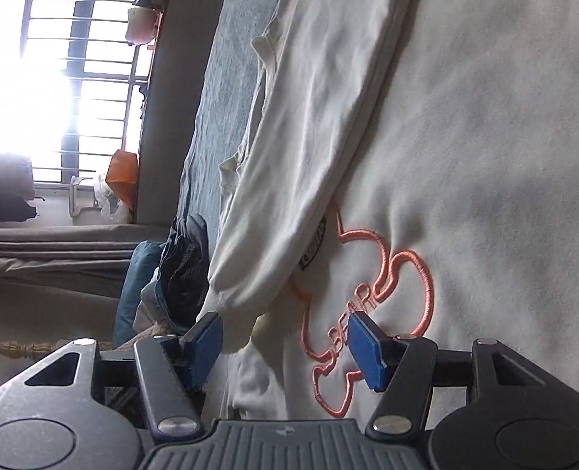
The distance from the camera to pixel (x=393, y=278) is 18.1 cm.
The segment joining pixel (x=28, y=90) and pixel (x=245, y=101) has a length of 213.5 cm.
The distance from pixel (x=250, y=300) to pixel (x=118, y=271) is 150.2 cm.
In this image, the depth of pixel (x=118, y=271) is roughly 157.7 cm.
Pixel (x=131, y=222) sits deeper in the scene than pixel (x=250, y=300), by 151.4 cm.
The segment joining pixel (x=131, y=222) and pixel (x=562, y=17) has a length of 194.9 cm.
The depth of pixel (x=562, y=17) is 8.7 cm.
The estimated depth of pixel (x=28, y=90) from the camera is 172.9 cm.
